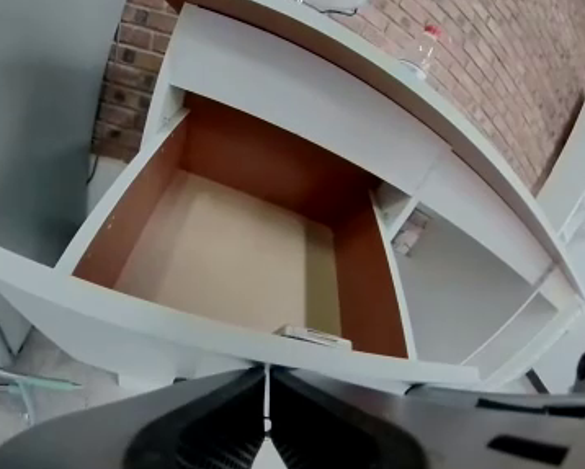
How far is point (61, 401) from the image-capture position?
36.0 cm

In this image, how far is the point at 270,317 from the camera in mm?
271

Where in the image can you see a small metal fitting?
(314,339)

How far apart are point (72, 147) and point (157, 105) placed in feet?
1.643

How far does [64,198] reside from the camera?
49.1 cm

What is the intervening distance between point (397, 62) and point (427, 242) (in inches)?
33.78

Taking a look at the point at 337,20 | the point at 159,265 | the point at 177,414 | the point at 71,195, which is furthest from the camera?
the point at 337,20

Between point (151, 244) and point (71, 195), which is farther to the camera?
point (71, 195)

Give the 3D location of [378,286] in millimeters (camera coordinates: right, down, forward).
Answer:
(100, 60, 278)

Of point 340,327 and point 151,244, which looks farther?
point 340,327

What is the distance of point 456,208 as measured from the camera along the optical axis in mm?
327

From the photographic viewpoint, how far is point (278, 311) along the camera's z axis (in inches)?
11.07

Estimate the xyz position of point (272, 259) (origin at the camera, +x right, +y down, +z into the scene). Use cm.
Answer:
(-2.7, 3.2, 32.1)

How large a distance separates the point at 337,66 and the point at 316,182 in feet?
0.561

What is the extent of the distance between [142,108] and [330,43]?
682 millimetres

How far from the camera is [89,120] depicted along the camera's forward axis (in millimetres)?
499

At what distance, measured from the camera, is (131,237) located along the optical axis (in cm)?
21.8

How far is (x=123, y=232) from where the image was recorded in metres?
0.189
